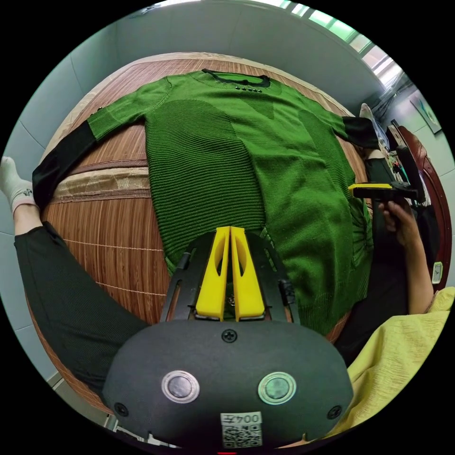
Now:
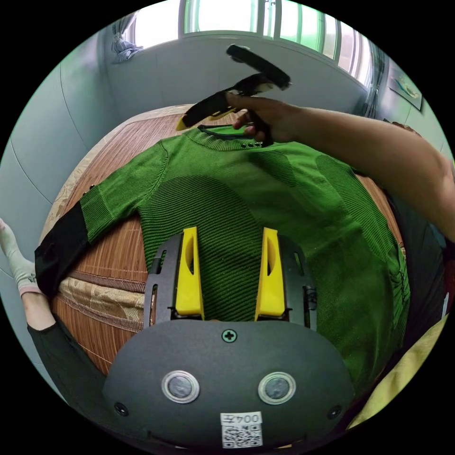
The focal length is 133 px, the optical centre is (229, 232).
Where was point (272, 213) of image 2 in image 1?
[247, 128]
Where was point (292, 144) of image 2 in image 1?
[281, 96]
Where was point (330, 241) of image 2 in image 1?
[291, 157]
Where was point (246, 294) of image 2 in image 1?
[218, 166]
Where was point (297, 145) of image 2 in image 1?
[286, 98]
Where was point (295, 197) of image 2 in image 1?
[270, 125]
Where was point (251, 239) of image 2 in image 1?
[228, 137]
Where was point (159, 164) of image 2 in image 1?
[162, 92]
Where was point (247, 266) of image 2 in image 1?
[221, 150]
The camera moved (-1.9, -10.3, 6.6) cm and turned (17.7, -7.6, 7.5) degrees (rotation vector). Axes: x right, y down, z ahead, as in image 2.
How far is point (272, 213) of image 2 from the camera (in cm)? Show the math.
Match in image 1: (247, 128)
Lens distortion: too large to triangulate
Depth by eye ≈ 19.0 cm
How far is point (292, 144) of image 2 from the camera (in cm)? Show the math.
Match in image 1: (281, 96)
Lens distortion: too large to triangulate
Depth by eye ≈ 29.6 cm
